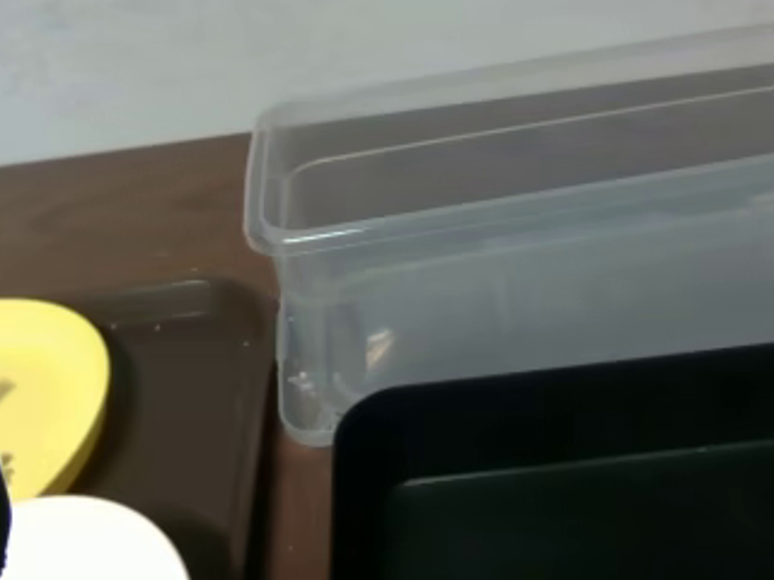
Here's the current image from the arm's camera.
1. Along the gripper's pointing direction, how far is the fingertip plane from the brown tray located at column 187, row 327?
Measured along the approach axis, the fingertips are short of the brown tray located at column 187, row 327 by 27.8 centimetres.
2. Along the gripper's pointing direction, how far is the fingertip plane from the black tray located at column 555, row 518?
Measured along the approach axis, the fingertips are short of the black tray located at column 555, row 518 by 14.1 centimetres.
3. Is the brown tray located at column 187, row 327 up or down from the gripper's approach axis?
In the gripper's frame, the vertical direction toward the brown tray located at column 187, row 327 is down.
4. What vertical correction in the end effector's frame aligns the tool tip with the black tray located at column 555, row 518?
The up/down offset of the black tray located at column 555, row 518 from the tool axis, in the tool frame, is 14.2 centimetres down.
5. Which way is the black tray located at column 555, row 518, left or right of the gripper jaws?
The side of the gripper that the black tray located at column 555, row 518 is on is the right.
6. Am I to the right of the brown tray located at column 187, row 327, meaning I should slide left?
Yes
